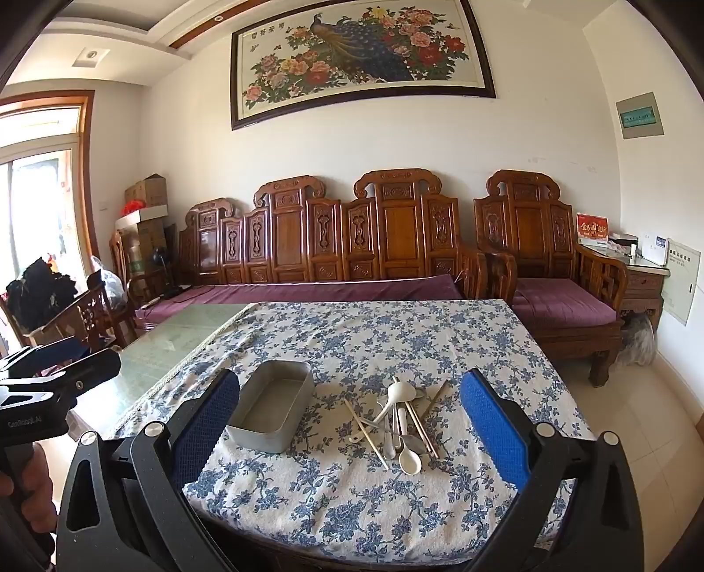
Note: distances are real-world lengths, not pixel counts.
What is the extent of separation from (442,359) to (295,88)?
1.838 meters

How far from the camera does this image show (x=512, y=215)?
4.441 feet

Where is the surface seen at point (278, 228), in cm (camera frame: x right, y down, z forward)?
(-47.7, -45.4, 171.0)

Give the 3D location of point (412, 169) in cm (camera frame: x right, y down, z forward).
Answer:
(36.8, -75.3, 144.5)

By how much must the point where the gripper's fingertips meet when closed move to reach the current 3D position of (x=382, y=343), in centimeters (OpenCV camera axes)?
(8.2, 8.7, 57.6)

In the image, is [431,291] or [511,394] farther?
[431,291]

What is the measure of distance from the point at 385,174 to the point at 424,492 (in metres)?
1.562

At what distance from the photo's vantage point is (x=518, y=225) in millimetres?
1355

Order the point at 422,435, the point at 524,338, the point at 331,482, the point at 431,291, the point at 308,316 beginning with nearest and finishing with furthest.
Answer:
1. the point at 331,482
2. the point at 422,435
3. the point at 524,338
4. the point at 308,316
5. the point at 431,291

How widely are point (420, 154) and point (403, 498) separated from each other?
1.652 m

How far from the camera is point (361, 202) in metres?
1.570

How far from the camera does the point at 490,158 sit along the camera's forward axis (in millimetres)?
1337

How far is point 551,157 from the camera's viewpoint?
1210 mm

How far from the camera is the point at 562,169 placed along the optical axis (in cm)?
121.2

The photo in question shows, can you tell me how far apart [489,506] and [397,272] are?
4.571 ft

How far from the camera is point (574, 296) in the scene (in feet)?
3.312

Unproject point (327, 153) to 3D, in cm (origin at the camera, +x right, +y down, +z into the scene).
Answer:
(-14.6, -91.1, 155.4)

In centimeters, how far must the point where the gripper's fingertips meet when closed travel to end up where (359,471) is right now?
32.1

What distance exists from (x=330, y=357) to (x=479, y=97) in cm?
171.7

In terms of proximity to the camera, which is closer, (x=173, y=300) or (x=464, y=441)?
(x=464, y=441)

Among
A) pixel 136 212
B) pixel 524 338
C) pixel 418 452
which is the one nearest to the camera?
pixel 418 452

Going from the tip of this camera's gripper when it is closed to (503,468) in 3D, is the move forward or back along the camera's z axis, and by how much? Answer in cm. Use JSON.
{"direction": "back", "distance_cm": 6.4}

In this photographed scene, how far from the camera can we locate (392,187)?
1504 mm

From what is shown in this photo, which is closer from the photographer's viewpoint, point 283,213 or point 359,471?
point 359,471

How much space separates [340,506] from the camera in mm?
295

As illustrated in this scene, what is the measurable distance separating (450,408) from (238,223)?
5.952 feet

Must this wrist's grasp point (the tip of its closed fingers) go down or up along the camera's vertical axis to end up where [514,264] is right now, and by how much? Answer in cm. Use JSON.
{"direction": "up", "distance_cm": 16.4}
